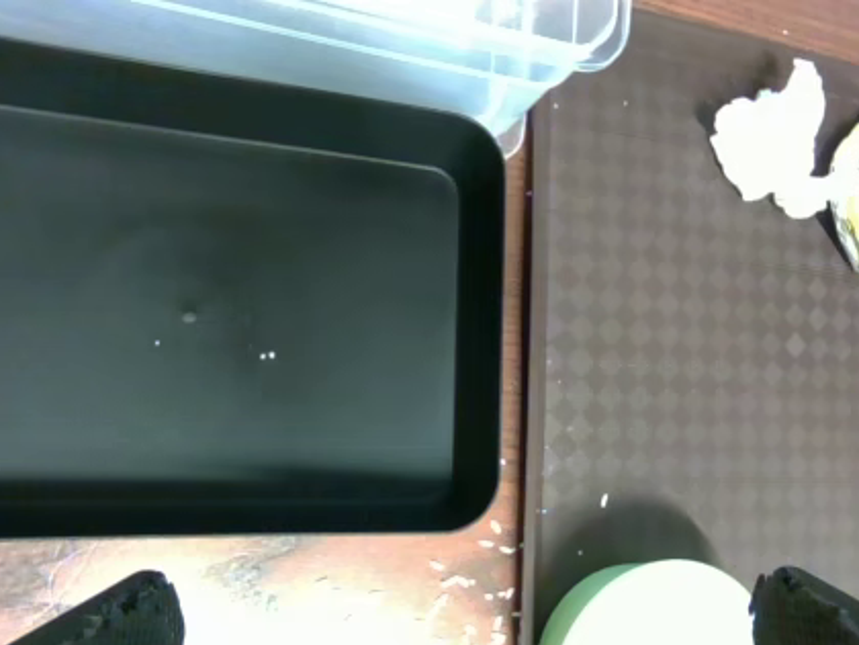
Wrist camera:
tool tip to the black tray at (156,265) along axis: 210 millimeters
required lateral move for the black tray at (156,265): left
